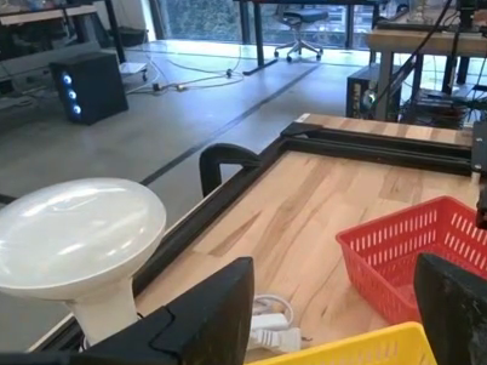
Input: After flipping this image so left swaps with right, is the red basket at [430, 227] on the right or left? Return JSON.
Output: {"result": "left"}
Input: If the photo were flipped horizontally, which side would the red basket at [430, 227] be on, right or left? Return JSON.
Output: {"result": "left"}
